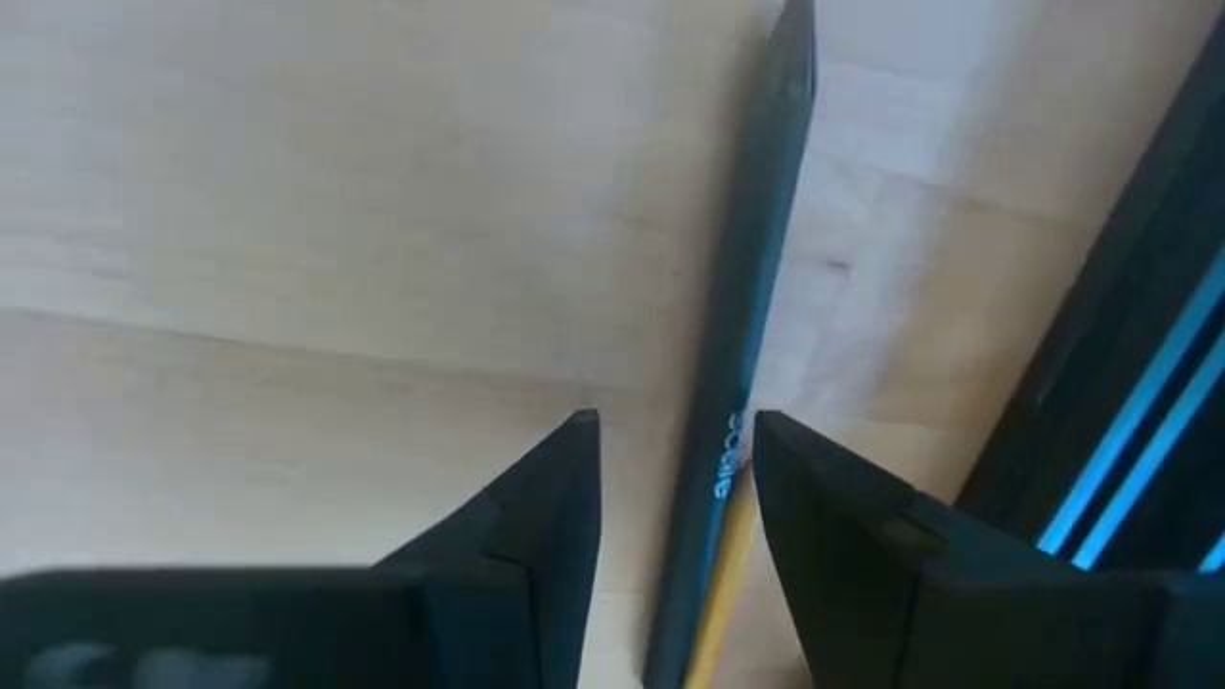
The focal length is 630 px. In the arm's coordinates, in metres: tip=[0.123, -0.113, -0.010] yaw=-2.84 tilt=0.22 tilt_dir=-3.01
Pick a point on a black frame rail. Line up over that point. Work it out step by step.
Black frame rail: pixel (1132, 345)
Spot straight below the gripper: (657, 429)
Gap right in the picture ≈ 0.089 m
Gap up in the picture ≈ 0.014 m
Picture right, in the arm's axes = (cos(yaw), sin(yaw)) = (cos(-2.84), sin(-2.84)) = (-0.955, -0.297)
Picture up, in the arm's axes = (-sin(yaw), cos(yaw)) = (0.297, -0.955)
Move = gap right × picture right + gap up × picture up = 0.089 × (-0.955, -0.297) + 0.014 × (0.297, -0.955) = (-0.081, -0.040) m
Target = tip + move = (0.123, -0.113) + (-0.081, -0.040) = (0.042, -0.153) m
Length of the move = √((-0.081)² + (-0.040)²) = 0.090 m
Lined up before moving (within 0.02 m)? 0.090 ≥ 0.02, so no
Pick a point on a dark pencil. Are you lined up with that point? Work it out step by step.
Dark pencil: pixel (743, 345)
Spot straight below the gripper: (657, 429)
Gap right in the picture ≈ 0.015 m
Gap up in the picture ≈ 0.016 m
Picture right, in the arm's axes = (cos(yaw), sin(yaw)) = (cos(-2.84), sin(-2.84)) = (-0.955, -0.297)
Picture up, in the arm's axes = (-sin(yaw), cos(yaw)) = (0.297, -0.955)
Move = gap right × picture right + gap up × picture up = 0.015 × (-0.955, -0.297) + 0.016 × (0.297, -0.955) = (-0.010, -0.020) m
Target = tip + move = (0.123, -0.113) + (-0.010, -0.020) = (0.113, -0.133) m
Length of the move = √((-0.010)² + (-0.020)²) = 0.022 m
Lined up (within 0.02 m)? 0.022 ≥ 0.02, so no
